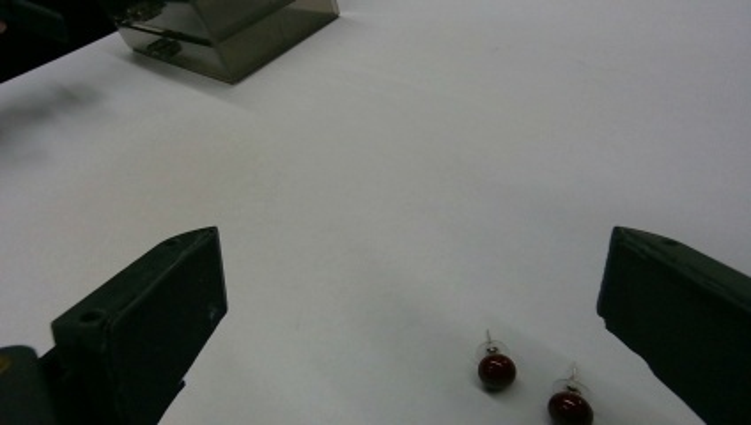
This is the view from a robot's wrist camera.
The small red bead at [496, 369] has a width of 11 mm.
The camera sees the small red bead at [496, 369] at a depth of 119 mm.
